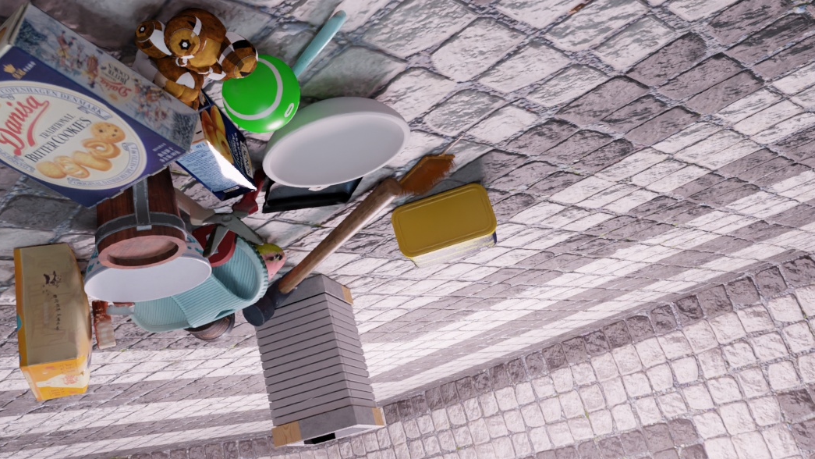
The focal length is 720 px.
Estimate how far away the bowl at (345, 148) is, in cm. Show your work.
Edges: (262, 164), (409, 126)
Actual size across the line of sight ~ 15.1 cm
Apparent size = sqrt((409 - 262)**2 + (164 - 126)**2) = 152 px
Distance from the camera = focal length * actual size / apparent size = 720 * 15.1 / 152 = 71.5 cm
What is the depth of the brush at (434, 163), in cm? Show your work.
Edges: (399, 186), (462, 135)
Actual size across the line of sight ~ 9.9 cm
Apparent size = sqrt((462 - 399)**2 + (186 - 135)**2) = 81 px
Distance from the camera = focal length * actual size / apparent size = 720 * 9.9 / 81 = 88.0 cm
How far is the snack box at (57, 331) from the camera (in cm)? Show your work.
Edges: (48, 243), (59, 397)
Actual size across the line of sight ~ 19.5 cm
Apparent size = sqrt((59 - 48)**2 + (397 - 243)**2) = 154 px
Distance from the camera = focal length * actual size / apparent size = 720 * 19.5 / 154 = 91.2 cm
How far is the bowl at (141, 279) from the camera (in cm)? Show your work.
Edges: (84, 285), (208, 261)
Actual size across the line of sight ~ 14.9 cm
Apparent size = sqrt((208 - 84)**2 + (285 - 261)**2) = 126 px
Distance from the camera = focal length * actual size / apparent size = 720 * 14.9 / 126 = 85.1 cm
